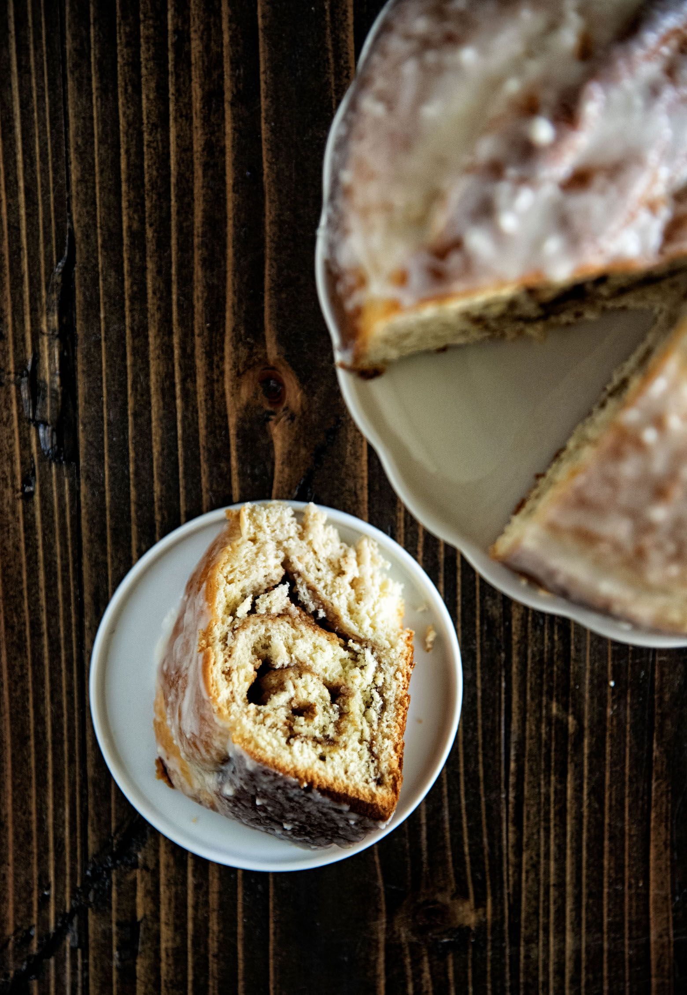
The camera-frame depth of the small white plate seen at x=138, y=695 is 433 mm.
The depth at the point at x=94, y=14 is 417 mm.
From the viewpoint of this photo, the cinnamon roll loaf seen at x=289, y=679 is 392 mm away.
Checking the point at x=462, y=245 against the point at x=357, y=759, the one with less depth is the point at x=462, y=245.
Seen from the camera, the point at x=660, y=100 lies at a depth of 290 mm.
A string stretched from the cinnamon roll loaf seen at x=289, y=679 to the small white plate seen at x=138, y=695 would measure 82 mm.
